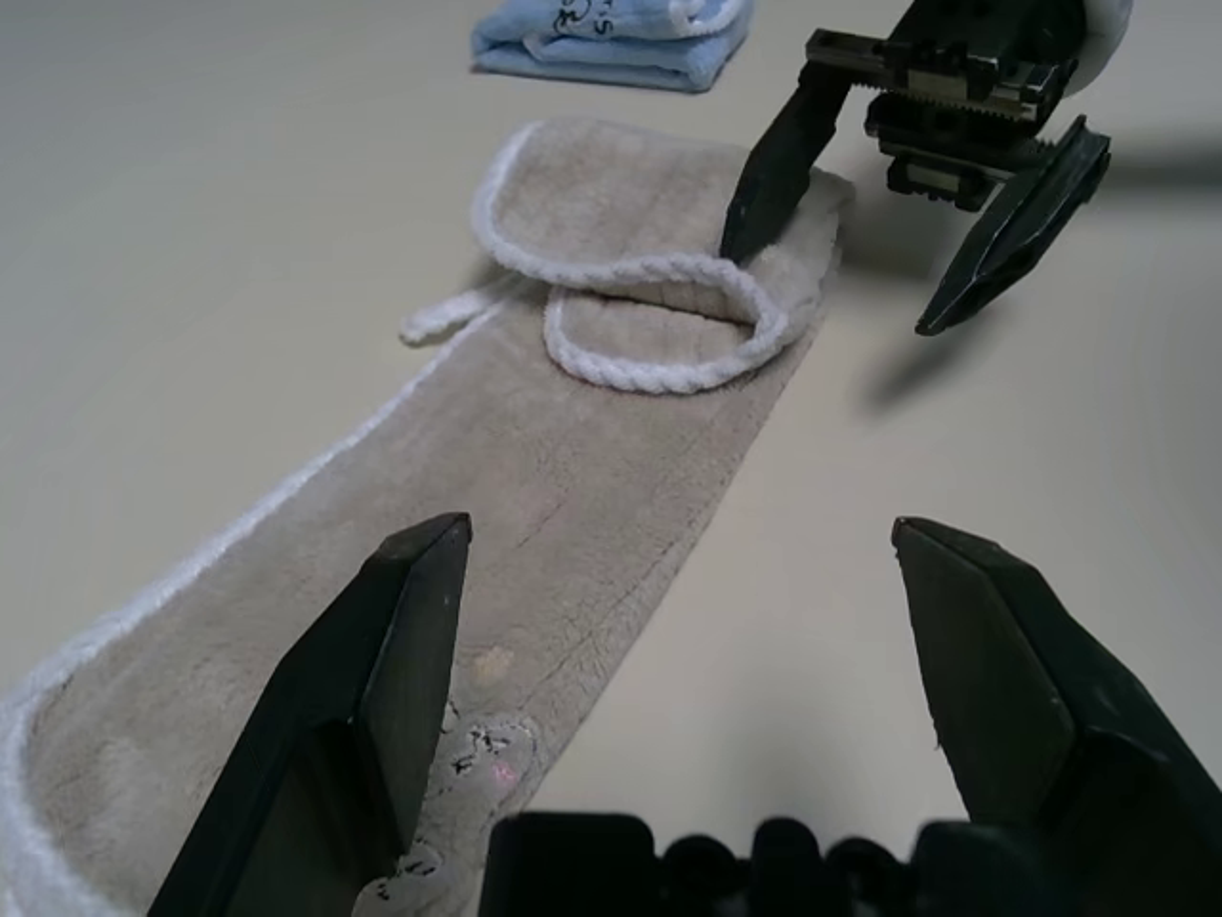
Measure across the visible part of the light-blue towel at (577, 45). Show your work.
Real size ~ 17.4 cm
Endpoints: (474, 45), (737, 45)
Size in pixels = 737 - 474 = 263 px
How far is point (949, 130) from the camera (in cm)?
26.7
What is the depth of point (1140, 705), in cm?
7.5
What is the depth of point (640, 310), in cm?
29.2
